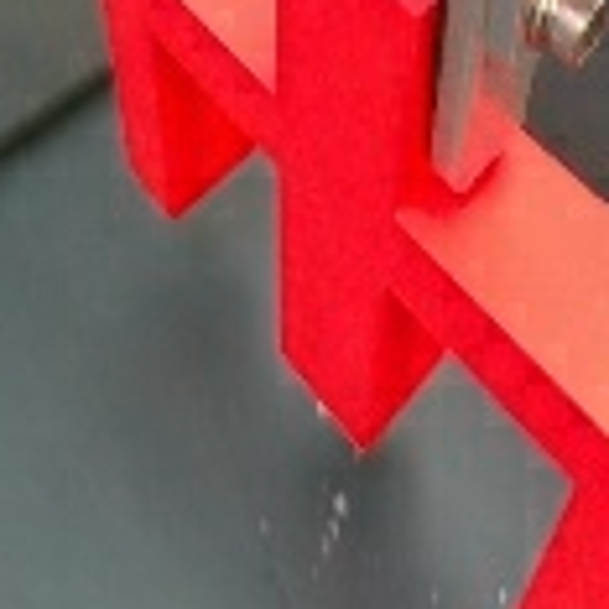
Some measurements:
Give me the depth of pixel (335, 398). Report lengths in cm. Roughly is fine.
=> 19 centimeters from the camera.
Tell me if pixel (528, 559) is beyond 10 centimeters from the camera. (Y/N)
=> Y
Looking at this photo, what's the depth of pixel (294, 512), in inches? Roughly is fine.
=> About 9 inches from the camera.
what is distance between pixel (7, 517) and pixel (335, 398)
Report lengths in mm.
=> It comes to 90 millimeters.
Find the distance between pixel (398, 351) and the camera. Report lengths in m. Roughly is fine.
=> I'd estimate 0.18 meters.
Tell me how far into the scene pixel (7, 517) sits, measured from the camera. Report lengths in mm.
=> I'd say 216 millimeters.
